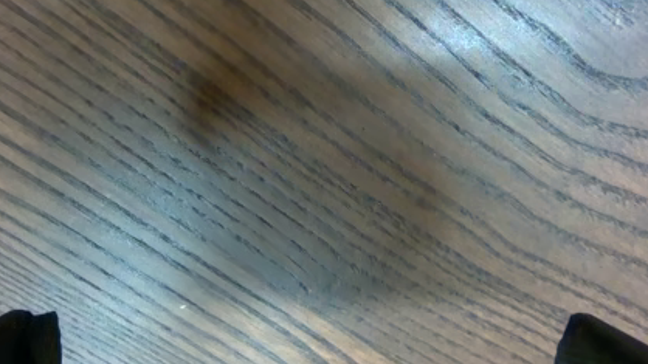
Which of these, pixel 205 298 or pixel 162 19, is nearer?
pixel 162 19

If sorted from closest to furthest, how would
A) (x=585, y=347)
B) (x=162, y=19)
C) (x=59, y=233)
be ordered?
(x=585, y=347) < (x=162, y=19) < (x=59, y=233)

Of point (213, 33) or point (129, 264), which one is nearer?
point (213, 33)

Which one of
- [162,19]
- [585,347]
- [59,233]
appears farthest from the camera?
[59,233]

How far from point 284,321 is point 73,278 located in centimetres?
6.5

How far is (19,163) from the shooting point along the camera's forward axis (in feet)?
0.439

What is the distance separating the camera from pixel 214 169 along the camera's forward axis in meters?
0.135

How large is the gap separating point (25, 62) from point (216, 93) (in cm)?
5.0

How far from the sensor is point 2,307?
15.2 cm

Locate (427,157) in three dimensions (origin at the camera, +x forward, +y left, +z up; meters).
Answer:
(0.134, -0.027, 0.007)

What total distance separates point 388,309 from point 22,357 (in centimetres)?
9.8

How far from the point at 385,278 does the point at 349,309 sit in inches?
0.58

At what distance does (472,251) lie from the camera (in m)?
0.145

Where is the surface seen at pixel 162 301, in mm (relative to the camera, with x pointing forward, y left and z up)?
(151, 49, -36)

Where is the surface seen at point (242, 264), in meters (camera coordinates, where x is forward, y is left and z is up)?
(0.146, 0.024, -0.024)

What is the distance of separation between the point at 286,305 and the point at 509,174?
7.3 cm

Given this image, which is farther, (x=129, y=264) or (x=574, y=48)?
(x=129, y=264)

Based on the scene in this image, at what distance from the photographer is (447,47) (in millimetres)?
123

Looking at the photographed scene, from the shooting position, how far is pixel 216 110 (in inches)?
5.07

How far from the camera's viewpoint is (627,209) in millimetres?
140

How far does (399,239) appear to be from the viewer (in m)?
0.143

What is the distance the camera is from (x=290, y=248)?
0.473ft

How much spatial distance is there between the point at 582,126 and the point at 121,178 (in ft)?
0.399
